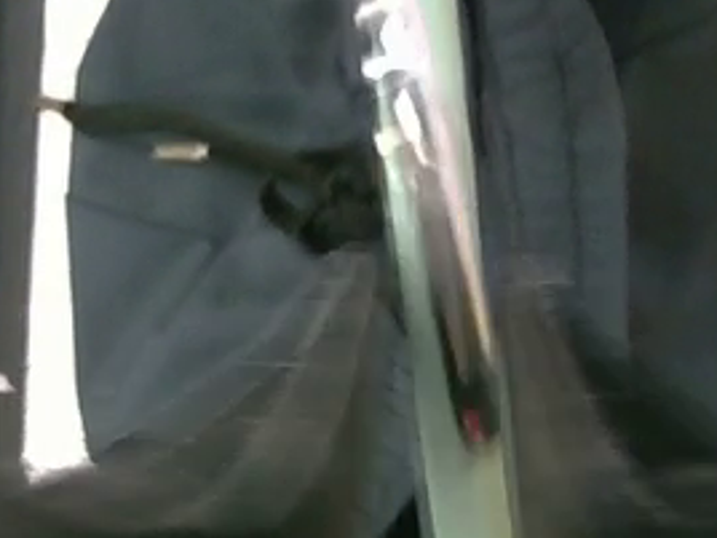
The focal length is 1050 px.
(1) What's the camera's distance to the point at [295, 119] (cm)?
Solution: roughly 29.6 cm
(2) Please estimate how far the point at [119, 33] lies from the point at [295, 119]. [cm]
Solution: roughly 6.1 cm
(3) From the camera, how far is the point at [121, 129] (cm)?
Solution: roughly 30.1 cm
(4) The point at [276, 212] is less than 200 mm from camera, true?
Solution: no
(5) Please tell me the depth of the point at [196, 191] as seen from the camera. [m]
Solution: roughly 0.297 m
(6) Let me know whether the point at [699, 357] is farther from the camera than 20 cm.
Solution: yes
